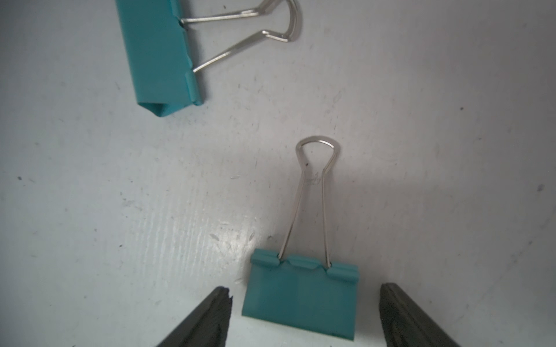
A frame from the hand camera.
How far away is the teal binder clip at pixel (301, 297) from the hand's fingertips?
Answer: 0.8 centimetres
